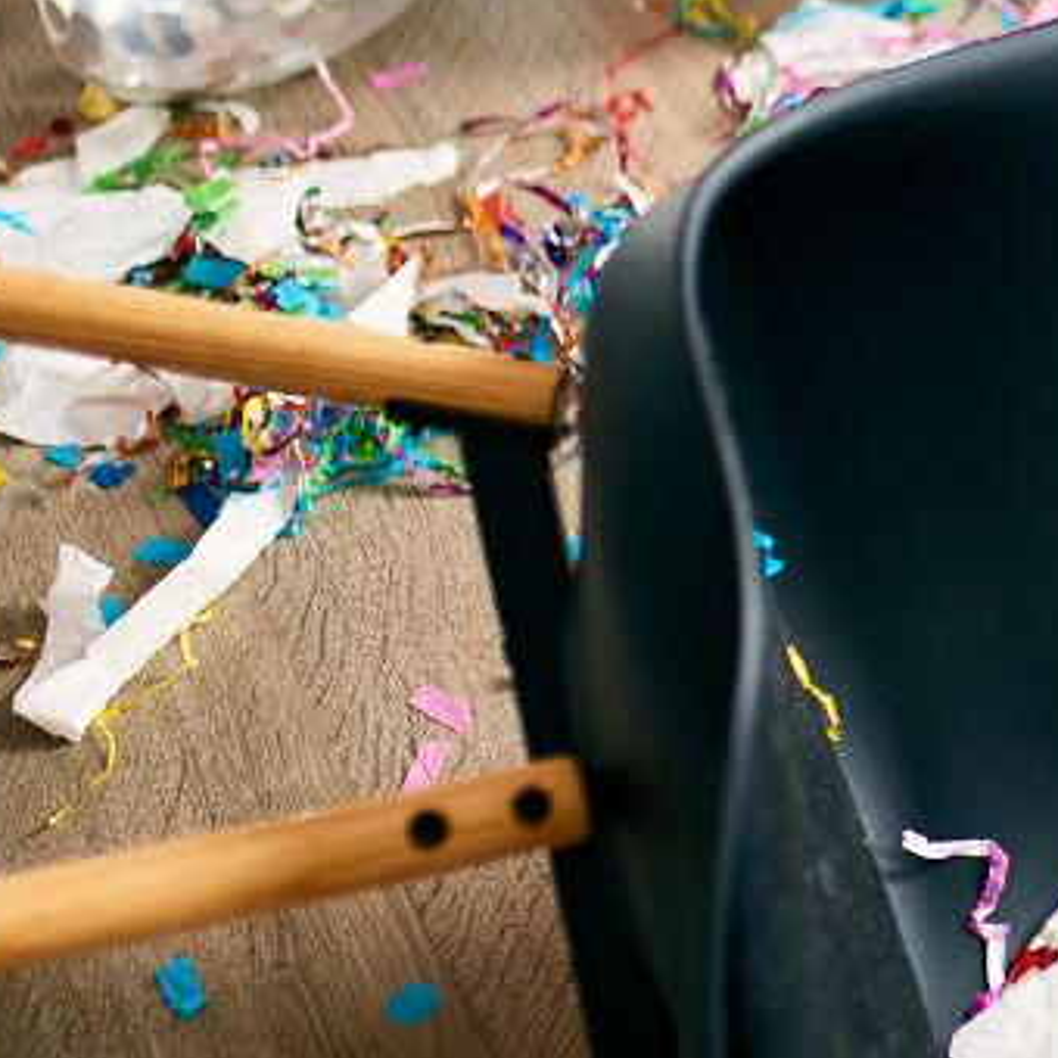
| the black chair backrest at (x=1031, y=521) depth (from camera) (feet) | 5.8 |
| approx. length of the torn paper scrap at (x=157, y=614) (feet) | 0.6 |
